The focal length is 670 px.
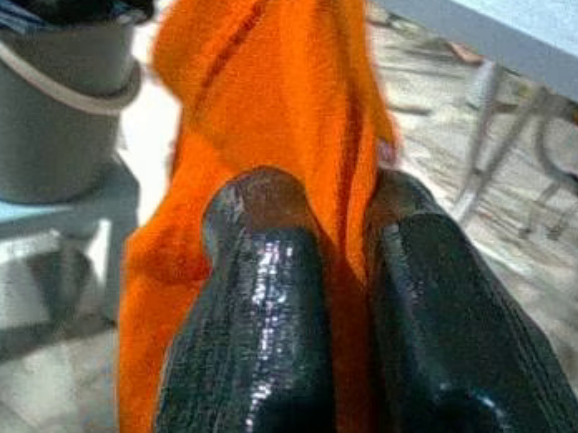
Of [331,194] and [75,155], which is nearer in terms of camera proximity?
[331,194]

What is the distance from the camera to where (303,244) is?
0.07m

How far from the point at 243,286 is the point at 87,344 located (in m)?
1.11

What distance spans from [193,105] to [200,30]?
15 mm

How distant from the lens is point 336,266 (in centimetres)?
7.9

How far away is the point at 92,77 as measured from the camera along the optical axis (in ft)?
2.88

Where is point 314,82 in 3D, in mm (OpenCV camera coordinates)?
(3, -18, 91)

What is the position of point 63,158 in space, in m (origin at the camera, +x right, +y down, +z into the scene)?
(-0.310, -0.080, 0.921)

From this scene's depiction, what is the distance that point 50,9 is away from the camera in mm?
764

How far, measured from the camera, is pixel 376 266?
7.3 centimetres

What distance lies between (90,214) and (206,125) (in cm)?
90.9

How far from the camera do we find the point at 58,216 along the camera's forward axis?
0.97 metres

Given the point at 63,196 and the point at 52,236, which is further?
the point at 52,236

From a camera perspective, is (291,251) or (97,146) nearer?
(291,251)

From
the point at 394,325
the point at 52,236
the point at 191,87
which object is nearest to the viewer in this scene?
the point at 394,325

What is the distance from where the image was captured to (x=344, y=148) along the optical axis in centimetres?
8.5

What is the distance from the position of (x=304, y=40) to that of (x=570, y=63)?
611 millimetres

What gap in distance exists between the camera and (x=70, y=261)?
4.079 feet

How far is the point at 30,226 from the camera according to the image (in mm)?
959

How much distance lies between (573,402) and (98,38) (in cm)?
85.9

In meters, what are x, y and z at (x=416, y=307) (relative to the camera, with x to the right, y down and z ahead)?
(0.012, 0.009, 0.064)

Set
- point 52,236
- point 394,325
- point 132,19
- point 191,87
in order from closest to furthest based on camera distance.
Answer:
point 394,325 < point 191,87 < point 132,19 < point 52,236
